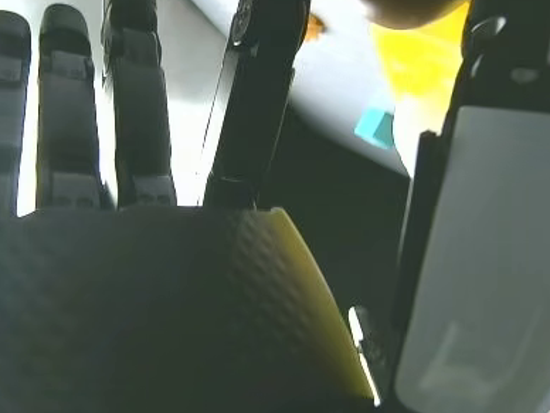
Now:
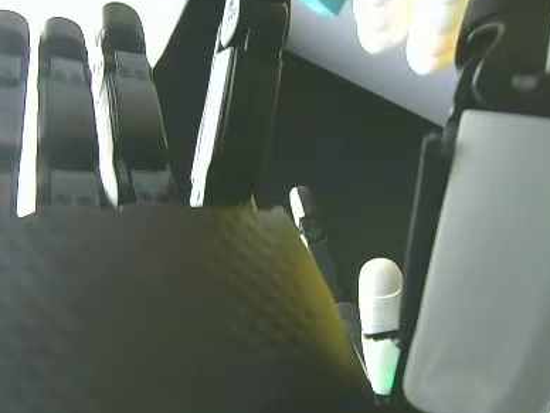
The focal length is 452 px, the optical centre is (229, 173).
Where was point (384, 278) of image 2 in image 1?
out of view
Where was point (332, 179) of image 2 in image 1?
[390, 276]
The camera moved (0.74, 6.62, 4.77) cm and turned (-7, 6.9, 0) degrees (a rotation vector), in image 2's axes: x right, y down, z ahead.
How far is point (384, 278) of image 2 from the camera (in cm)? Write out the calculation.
Match in image 1: out of view, so can't triangulate
Estimated depth ≈ 30.5 cm
